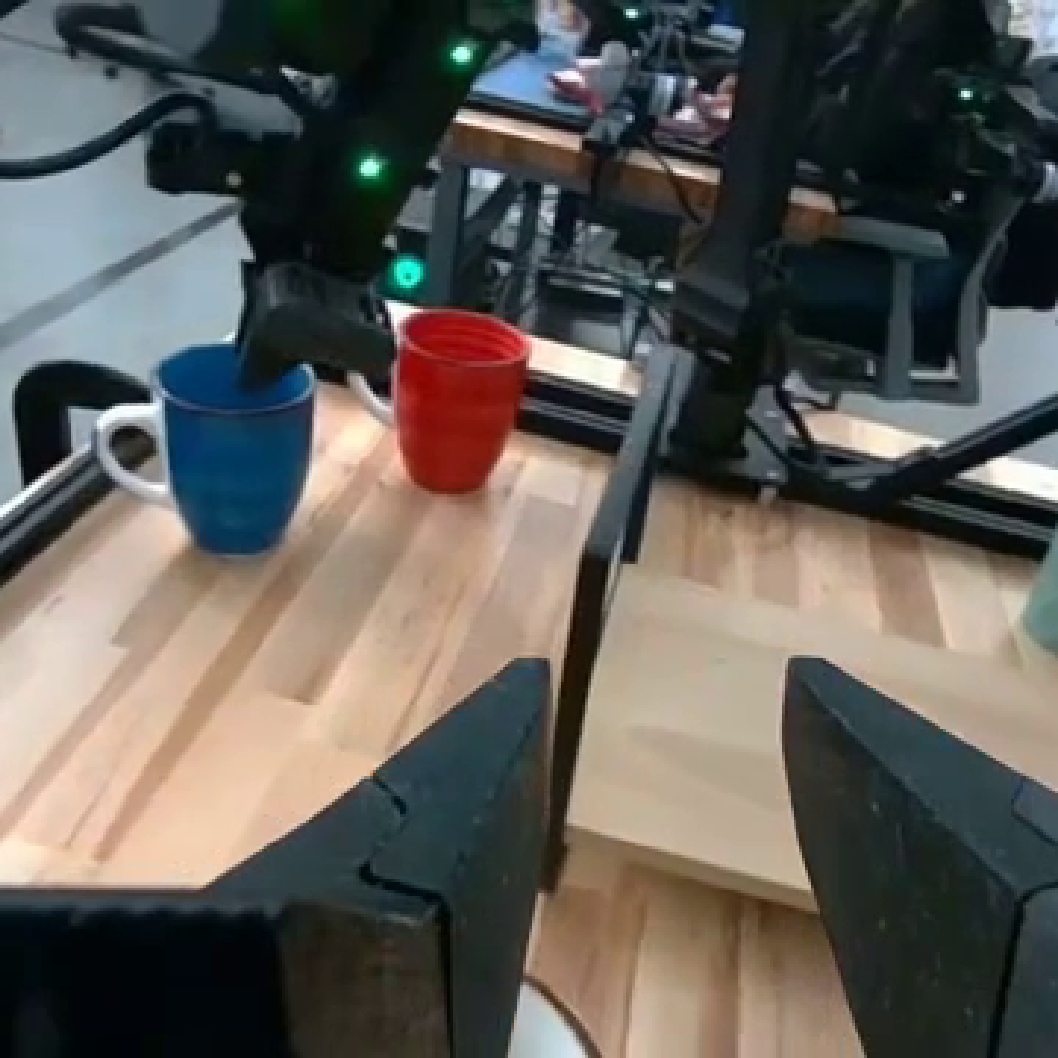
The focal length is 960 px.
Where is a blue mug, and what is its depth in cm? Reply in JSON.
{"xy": [230, 430], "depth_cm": 50.4}
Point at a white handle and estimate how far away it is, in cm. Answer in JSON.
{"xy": [133, 415], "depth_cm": 51.9}
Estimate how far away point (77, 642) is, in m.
0.48
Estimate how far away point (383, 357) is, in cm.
40.2
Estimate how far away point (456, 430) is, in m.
0.63
